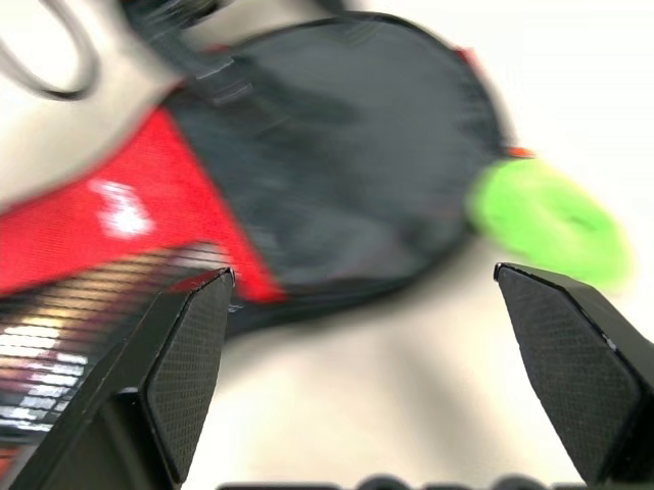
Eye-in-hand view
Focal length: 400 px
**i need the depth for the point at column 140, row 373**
2.4 in

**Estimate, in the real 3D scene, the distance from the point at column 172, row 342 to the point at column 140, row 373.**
0.3 in

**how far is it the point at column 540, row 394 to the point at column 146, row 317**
3.2 in

